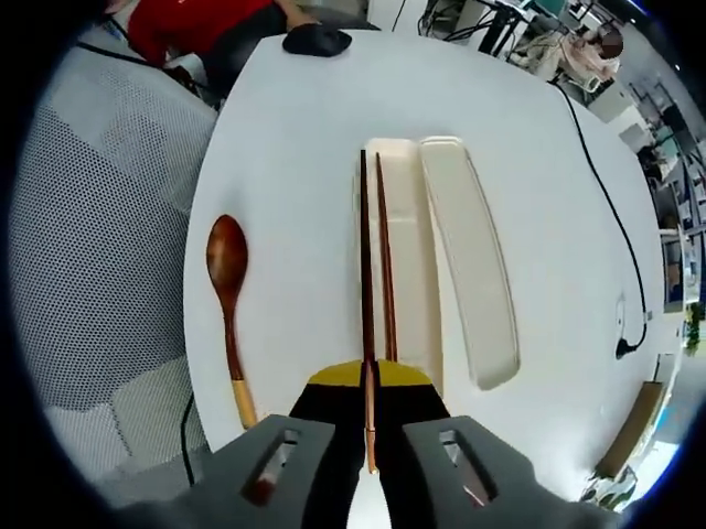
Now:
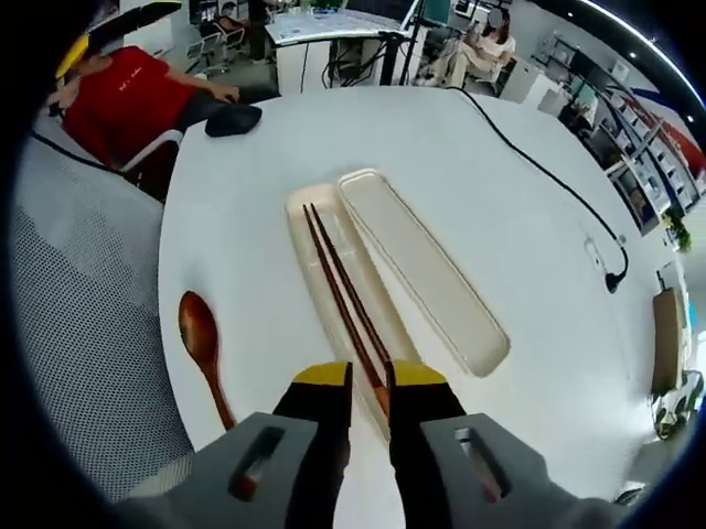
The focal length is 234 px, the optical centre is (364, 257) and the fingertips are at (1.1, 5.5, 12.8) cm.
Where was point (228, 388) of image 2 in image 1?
[243, 329]
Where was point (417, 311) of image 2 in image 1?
[455, 305]
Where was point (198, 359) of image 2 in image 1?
[218, 288]
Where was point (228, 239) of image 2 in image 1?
[283, 167]
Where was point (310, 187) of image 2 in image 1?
[388, 138]
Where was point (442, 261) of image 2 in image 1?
[496, 260]
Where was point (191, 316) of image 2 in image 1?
[222, 242]
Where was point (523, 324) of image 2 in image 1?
[537, 353]
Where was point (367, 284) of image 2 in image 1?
[418, 261]
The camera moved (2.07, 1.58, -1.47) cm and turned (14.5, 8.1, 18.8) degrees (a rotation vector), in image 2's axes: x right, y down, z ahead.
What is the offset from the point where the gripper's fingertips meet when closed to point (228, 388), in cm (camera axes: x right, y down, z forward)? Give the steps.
In image 1: (243, 329)
Lens distortion: too large to triangulate
Depth by eye ≈ 14.2 cm
Right of the camera ≈ -11.0 cm
Down from the camera ≈ 10.6 cm
From the fingertips = (right, down, depth) - fingertips = (-11.0, 10.6, 14.2) - (1.1, 5.5, 12.8) = (-12.1, 5.1, 1.4) cm
Between the fingers? no
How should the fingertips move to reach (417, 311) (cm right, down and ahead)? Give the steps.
In image 1: (455, 305)
Lens distortion: too large to triangulate
Depth by eye ≈ 18.7 cm
Right of the camera ≈ 4.4 cm
Down from the camera ≈ 4.5 cm
From the fingertips = (right, down, depth) - fingertips = (4.4, 4.5, 18.7) - (1.1, 5.5, 12.8) = (3.3, -1.0, 5.9) cm
Between the fingers? no
